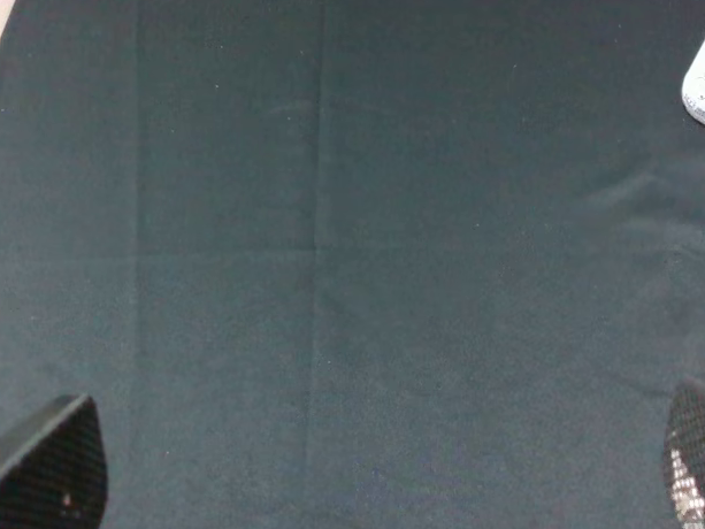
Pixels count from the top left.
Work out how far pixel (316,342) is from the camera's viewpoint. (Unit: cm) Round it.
38cm
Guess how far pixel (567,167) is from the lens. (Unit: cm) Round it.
44cm
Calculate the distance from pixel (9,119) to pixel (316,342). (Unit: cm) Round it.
26cm
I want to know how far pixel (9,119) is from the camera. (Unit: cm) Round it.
46cm
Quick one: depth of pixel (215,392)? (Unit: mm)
365mm
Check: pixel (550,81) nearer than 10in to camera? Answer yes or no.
No
